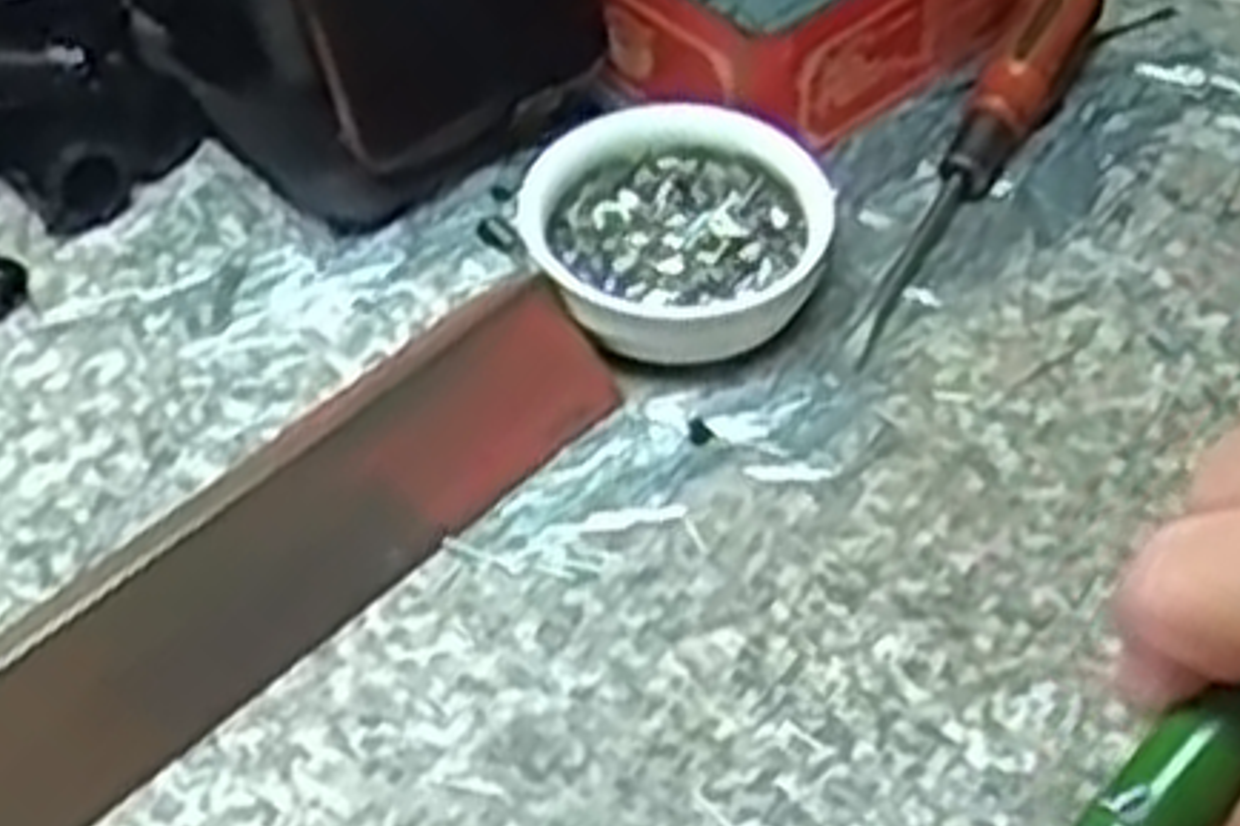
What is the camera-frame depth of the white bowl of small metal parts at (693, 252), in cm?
48.8
